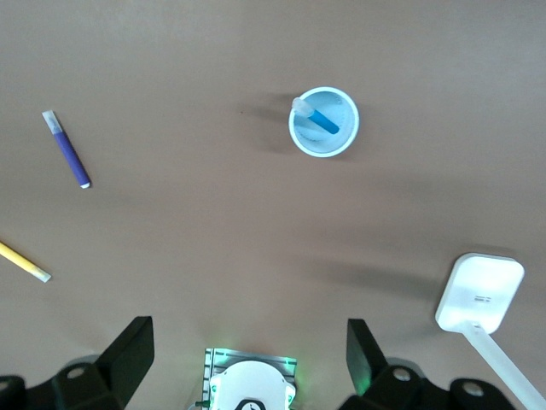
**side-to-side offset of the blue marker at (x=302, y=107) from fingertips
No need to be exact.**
2 inches to the right

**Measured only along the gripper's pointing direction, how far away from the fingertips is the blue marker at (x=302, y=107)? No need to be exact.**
11 inches

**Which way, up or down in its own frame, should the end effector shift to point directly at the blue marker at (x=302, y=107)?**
up

